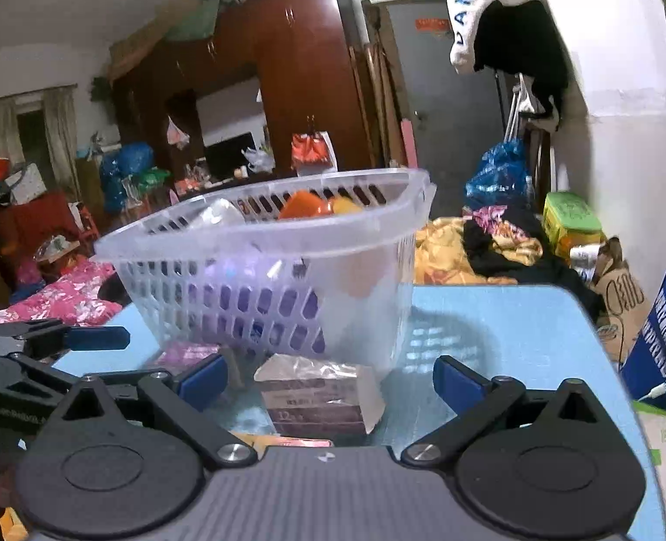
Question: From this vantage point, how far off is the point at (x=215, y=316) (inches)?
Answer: The depth of the point at (x=215, y=316) is 9.0 inches.

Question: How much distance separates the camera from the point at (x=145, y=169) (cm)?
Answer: Measured from the camera, the point at (x=145, y=169) is 263.2 centimetres away.

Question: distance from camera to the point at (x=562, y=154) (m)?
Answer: The z-distance from the camera to the point at (x=562, y=154) is 1.041 metres.

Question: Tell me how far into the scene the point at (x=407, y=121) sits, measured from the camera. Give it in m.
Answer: Measured from the camera, the point at (x=407, y=121) is 2.372 metres away.

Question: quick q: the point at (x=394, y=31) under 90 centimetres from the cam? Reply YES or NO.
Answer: NO

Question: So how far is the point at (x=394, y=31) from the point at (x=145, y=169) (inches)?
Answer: The straight-line distance between the point at (x=394, y=31) and the point at (x=145, y=169) is 99.4 inches.

